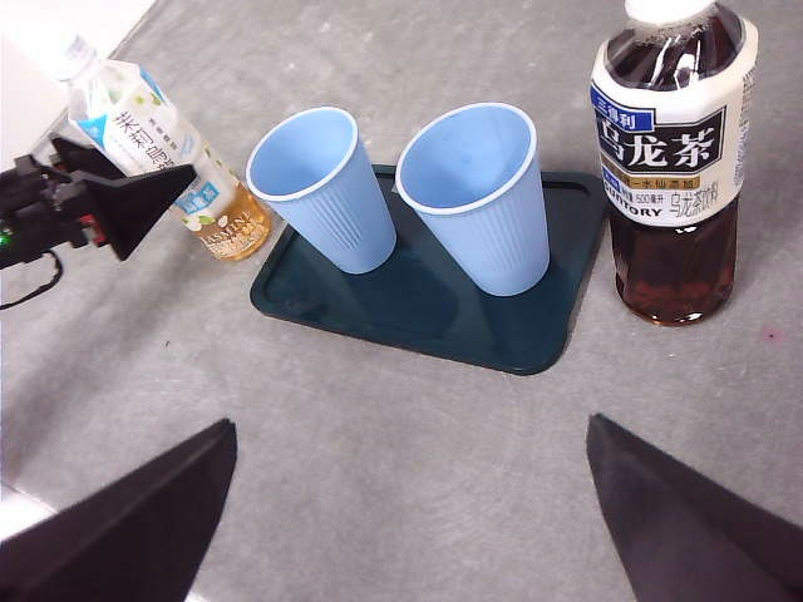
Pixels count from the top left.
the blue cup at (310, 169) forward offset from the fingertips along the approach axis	325 millimetres
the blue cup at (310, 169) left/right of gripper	left
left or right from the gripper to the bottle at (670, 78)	right
